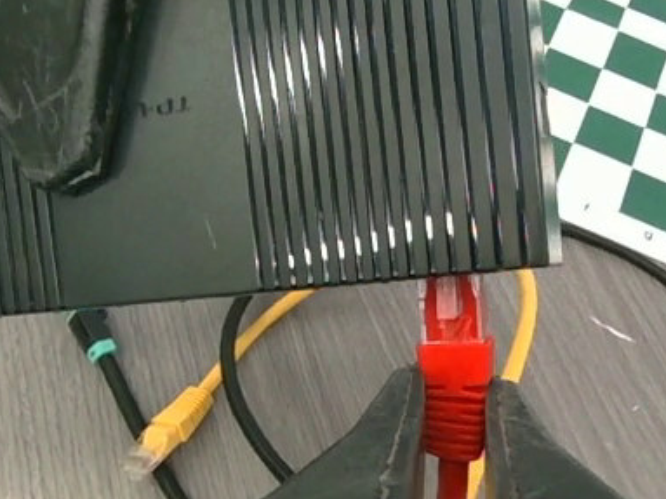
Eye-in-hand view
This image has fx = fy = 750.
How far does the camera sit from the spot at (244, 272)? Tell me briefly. Maybe 135 millimeters.
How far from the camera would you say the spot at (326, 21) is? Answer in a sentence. I'd estimate 132 millimeters.
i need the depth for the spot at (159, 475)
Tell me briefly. Approximately 295 millimeters.
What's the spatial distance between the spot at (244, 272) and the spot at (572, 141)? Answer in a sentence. It's about 331 millimeters.
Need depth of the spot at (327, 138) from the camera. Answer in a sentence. It's roughly 132 millimeters from the lens.
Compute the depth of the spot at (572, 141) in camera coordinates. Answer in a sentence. It's about 421 millimeters away.
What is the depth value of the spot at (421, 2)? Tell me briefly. Looks like 126 millimeters.
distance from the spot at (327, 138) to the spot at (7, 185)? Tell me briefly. About 61 millimeters, straight-line.
